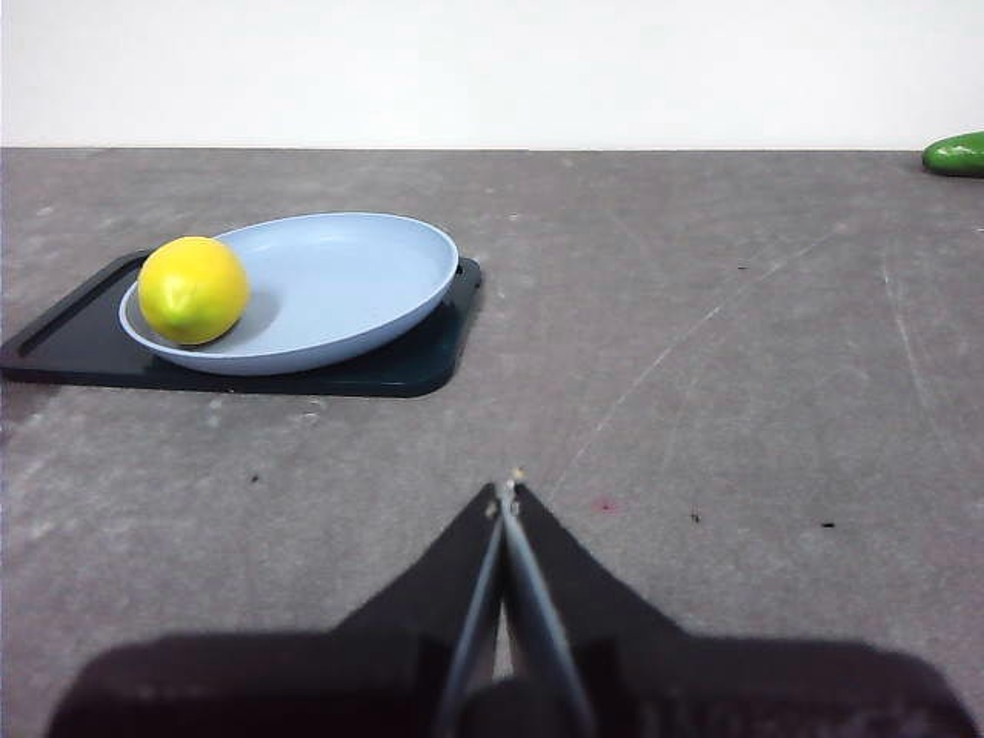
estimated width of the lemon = 2 in
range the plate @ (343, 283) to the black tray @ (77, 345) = 6 in
